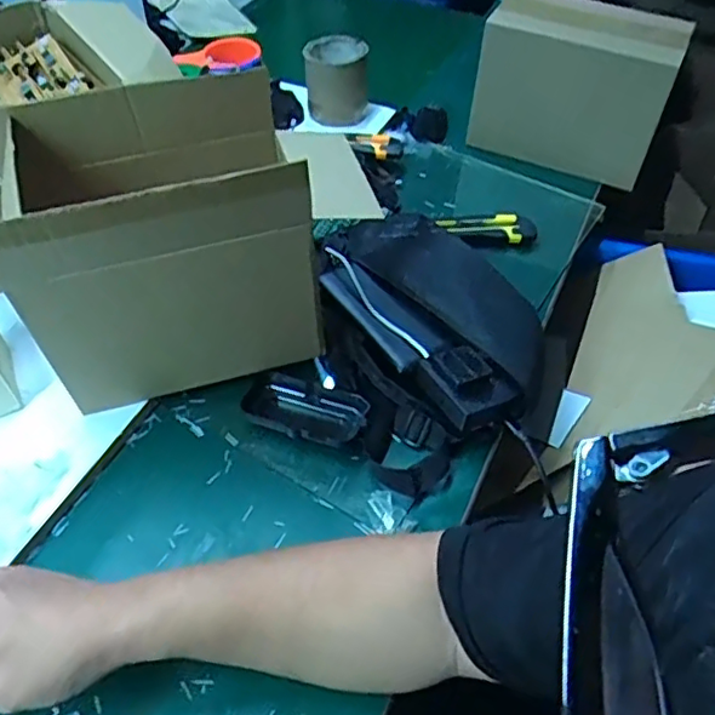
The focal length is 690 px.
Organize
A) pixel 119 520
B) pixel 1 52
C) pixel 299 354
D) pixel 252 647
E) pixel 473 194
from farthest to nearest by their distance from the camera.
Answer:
pixel 473 194 > pixel 1 52 > pixel 299 354 > pixel 119 520 > pixel 252 647

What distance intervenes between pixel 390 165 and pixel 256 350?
364 millimetres

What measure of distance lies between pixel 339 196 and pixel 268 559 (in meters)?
0.28

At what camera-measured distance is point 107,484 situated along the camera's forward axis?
1.899 feet

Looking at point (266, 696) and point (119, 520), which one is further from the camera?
point (119, 520)

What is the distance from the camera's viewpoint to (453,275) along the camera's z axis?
25.99 inches

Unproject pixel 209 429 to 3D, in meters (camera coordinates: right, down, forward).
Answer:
(-0.132, 0.064, 0.612)

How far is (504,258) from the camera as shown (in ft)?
2.66

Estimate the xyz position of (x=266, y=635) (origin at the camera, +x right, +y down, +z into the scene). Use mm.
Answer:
(-58, 176, 436)

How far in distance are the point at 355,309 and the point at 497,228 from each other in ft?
0.73

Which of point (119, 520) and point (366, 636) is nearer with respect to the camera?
point (366, 636)

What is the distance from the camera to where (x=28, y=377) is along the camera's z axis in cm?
64.6

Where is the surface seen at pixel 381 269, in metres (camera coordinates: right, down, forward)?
(0.024, -0.089, 0.695)

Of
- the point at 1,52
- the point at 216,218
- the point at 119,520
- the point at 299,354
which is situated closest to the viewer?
the point at 216,218

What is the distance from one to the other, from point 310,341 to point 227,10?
0.86m

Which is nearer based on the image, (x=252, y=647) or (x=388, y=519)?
(x=252, y=647)

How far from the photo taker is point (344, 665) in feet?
1.48

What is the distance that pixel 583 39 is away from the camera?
798 mm

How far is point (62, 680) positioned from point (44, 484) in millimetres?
191

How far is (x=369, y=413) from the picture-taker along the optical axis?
0.61 metres

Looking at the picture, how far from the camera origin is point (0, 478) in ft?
1.78

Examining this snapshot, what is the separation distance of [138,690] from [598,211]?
28.03 inches

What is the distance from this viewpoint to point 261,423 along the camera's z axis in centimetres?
60.1
